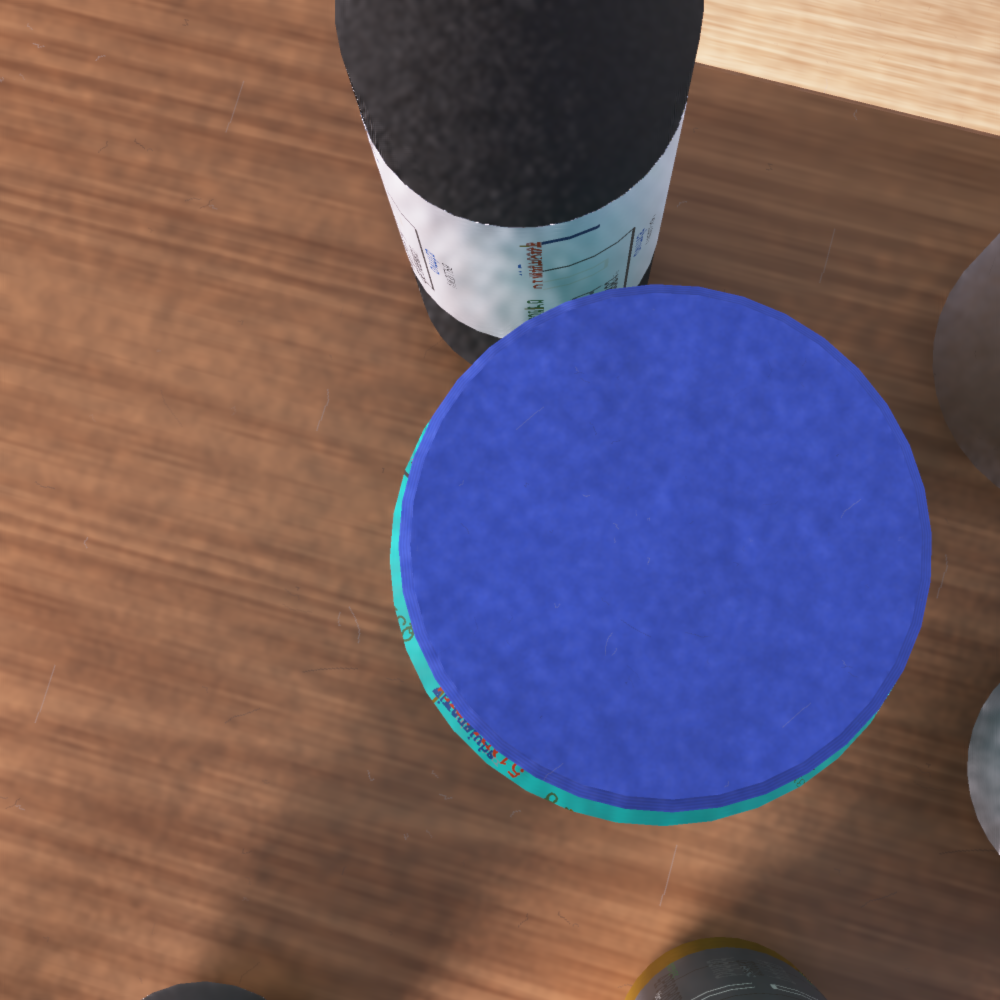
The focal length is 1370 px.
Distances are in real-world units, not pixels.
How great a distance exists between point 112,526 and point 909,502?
21.9cm

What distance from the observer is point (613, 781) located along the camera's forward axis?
0.200 meters

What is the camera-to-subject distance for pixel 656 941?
33.2 centimetres

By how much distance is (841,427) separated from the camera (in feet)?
0.678

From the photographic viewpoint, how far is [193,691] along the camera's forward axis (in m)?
0.345

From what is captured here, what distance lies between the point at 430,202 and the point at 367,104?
2.6cm

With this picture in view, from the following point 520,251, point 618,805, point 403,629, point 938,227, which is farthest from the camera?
point 938,227

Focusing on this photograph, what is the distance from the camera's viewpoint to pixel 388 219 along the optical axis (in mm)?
362

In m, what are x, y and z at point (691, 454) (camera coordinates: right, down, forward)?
(0.029, -0.007, 0.207)

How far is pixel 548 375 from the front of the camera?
0.688 feet

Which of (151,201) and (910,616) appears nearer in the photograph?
(910,616)

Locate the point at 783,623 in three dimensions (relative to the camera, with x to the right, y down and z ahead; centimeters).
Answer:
(4.2, 1.8, 20.3)

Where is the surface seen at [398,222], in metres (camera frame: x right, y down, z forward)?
(-0.021, -0.058, 0.284)

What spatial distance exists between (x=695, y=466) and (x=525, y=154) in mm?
55

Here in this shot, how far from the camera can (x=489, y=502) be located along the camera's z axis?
0.207 m

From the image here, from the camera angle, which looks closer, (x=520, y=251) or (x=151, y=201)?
(x=520, y=251)

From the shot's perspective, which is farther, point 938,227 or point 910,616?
point 938,227

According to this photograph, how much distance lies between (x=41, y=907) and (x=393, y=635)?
11.0cm

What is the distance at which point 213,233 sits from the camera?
363 mm

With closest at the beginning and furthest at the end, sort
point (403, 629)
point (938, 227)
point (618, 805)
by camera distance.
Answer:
point (618, 805) < point (403, 629) < point (938, 227)

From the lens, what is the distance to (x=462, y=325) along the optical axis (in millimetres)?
319

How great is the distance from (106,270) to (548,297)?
0.465 ft

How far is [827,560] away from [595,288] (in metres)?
0.103
